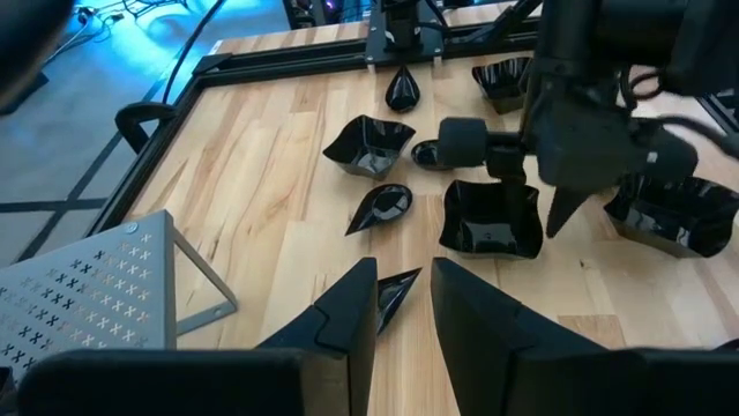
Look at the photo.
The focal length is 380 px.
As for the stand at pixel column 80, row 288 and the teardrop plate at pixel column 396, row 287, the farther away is the teardrop plate.
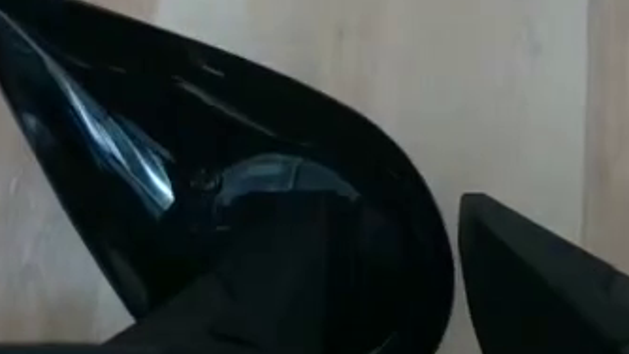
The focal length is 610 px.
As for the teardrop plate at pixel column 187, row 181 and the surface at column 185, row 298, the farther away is the teardrop plate at pixel column 187, row 181.
